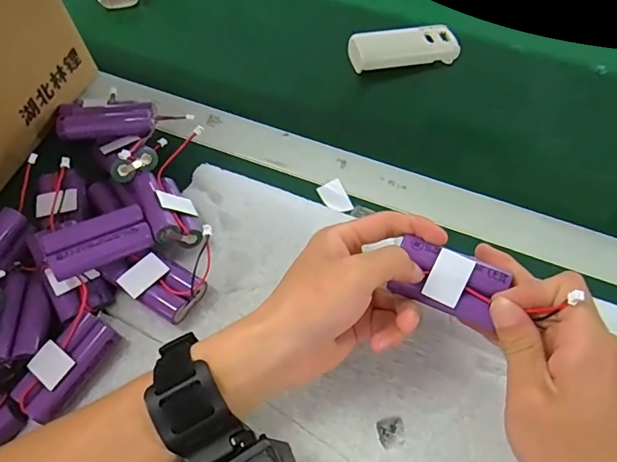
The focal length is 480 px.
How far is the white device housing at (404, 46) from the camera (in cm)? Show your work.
Opposite edges: (348, 54), (459, 43)
Real span ≈ 11.0 cm
Span in the image = √((459 - 348)² + (54 - 43)²) = 112 px
Depth = focal length · real span / span in the image = 480 · 11.0 / 112 = 47.1 cm
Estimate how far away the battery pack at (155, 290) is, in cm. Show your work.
Opposite edges: (100, 267), (182, 320)
Real span ≈ 6.8 cm
Span in the image = √((182 - 100)² + (320 - 267)²) = 98 px
Depth = focal length · real span / span in the image = 480 · 6.8 / 98 = 33.3 cm
